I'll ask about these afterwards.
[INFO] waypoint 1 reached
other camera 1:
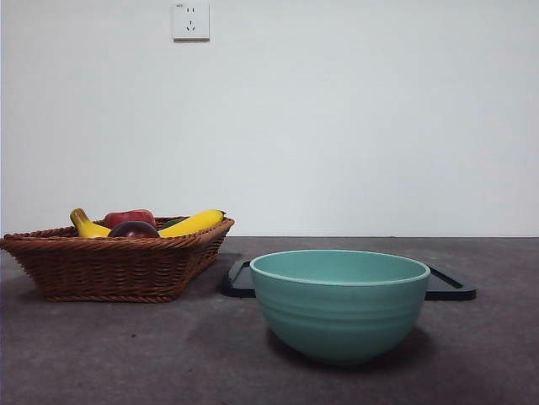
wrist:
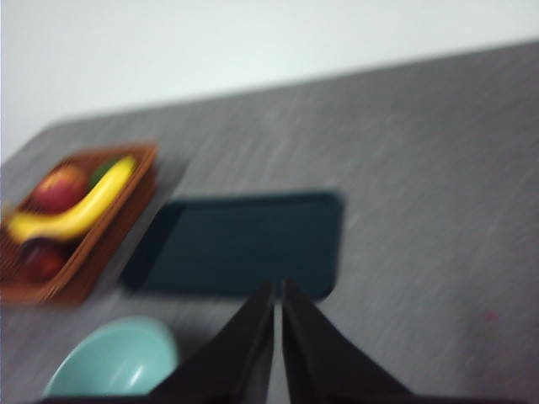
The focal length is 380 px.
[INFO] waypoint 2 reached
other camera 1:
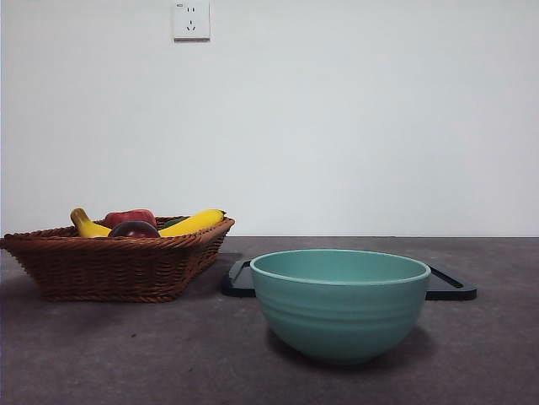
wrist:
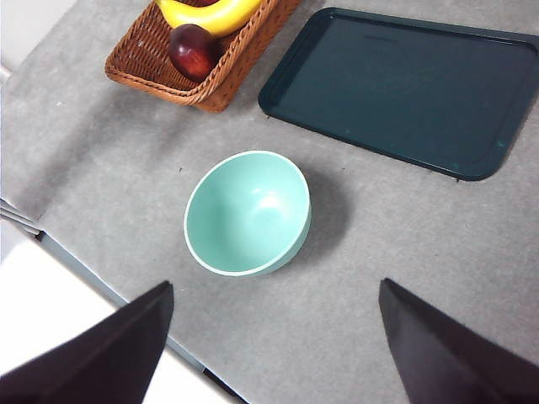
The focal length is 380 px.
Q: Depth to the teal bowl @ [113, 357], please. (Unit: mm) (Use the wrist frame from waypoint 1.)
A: Approximately 353 millimeters.
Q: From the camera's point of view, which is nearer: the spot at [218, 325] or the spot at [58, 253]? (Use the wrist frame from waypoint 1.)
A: the spot at [218, 325]
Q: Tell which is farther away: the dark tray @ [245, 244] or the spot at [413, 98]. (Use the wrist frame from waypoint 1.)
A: The spot at [413, 98] is deeper.
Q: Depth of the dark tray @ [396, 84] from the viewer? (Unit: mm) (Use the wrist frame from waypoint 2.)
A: Close to 395 millimeters.
